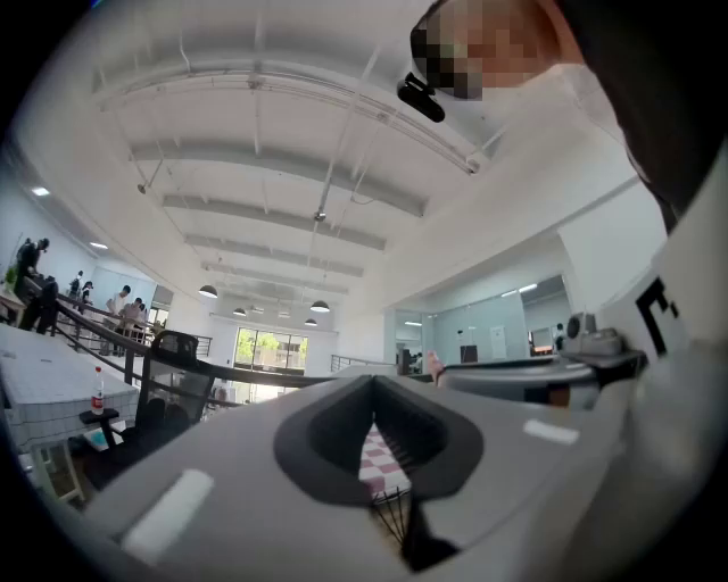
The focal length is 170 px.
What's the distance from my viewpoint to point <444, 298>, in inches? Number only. 168.7
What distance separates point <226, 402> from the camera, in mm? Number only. 777
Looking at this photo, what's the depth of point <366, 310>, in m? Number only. 4.826
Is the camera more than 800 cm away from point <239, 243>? no
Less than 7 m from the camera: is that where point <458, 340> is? yes
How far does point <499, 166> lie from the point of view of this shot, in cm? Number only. 159.6
